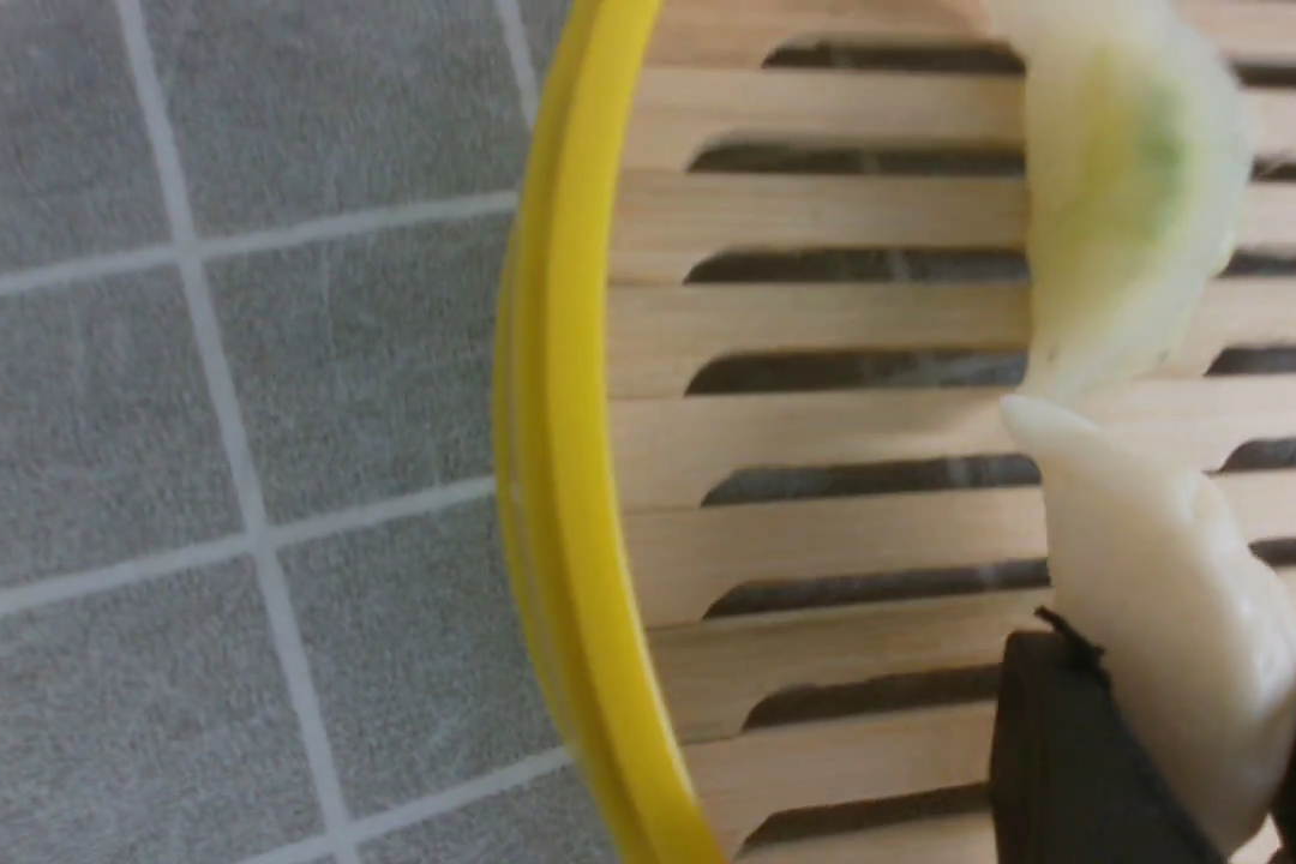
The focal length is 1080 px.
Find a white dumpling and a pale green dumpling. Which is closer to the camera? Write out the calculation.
White dumpling: pixel (1167, 592), depth ≈ 10.8 cm
Pale green dumpling: pixel (1135, 118), depth ≈ 13.5 cm
Depths: 10.8 < 13.5
Answer: white dumpling
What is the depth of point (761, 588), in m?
0.136
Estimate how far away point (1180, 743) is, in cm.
10.4
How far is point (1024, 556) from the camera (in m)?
0.144
